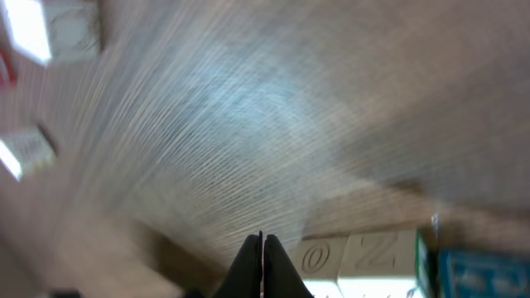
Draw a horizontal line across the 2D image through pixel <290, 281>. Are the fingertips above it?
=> Yep.
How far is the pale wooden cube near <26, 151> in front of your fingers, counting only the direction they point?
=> 0.141 meters more.
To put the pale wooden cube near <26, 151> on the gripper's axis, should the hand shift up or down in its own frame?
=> It's down in the gripper's frame.
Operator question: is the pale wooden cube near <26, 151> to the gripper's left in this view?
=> Yep
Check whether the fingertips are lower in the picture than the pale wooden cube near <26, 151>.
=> Yep.
